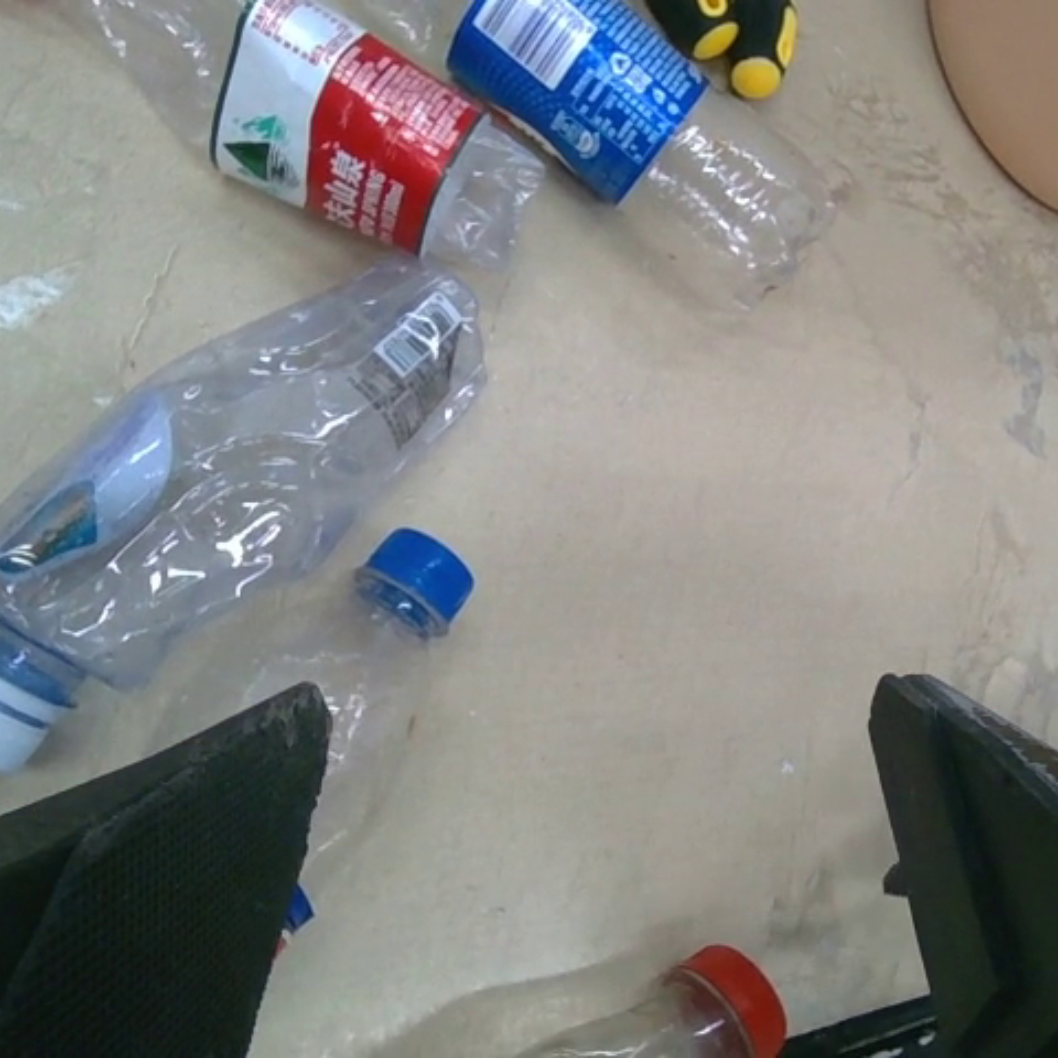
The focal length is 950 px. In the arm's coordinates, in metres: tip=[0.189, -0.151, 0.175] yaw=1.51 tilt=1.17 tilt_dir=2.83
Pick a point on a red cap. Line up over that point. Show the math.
Red cap: pixel (719, 964)
Going straight down, the gripper lands at: (357, 734)
Error right in the picture: about 0.116 m
Error up in the picture: about -0.070 m
Picture right, in the arm's axes = (cos(yaw), sin(yaw)) = (cos(1.51), sin(1.51)) = (0.061, 0.998)
Picture up, in the arm's axes = (-sin(yaw), cos(yaw)) = (-0.998, 0.061)
Move = error right * picture right + error up * picture up = 0.116 * (0.061, 0.998) + (-0.070) * (-0.998, 0.061) = (0.077, 0.111) m
New position = tip + move = (0.189, -0.151) + (0.077, 0.111) = (0.266, -0.040) m
Length of the move = sqrt(0.077^2 + 0.111^2) = 0.135 m
Lined up to begin with (within 0.02 m)? 0.135 >= 0.02, so no
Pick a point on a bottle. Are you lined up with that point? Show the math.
Bottle: pixel (214, 483)
Going straight down, the gripper lands at: (357, 734)
Error right in the picture: about -0.052 m
Error up in the picture: about 0.060 m
Picture right, in the arm's axes = (cos(yaw), sin(yaw)) = (cos(1.51), sin(1.51)) = (0.061, 0.998)
Picture up, in the arm's axes = (-sin(yaw), cos(yaw)) = (-0.998, 0.061)
Move = error right * picture right + error up * picture up = -0.052 * (0.061, 0.998) + 0.060 * (-0.998, 0.061) = (-0.063, -0.048) m
New position = tip + move = (0.189, -0.151) + (-0.063, -0.048) = (0.126, -0.199) m
Length of the move = sqrt((-0.063)^2 + (-0.048)^2) = 0.079 m
Lined up (within 0.02 m)? 0.079 >= 0.02, so no
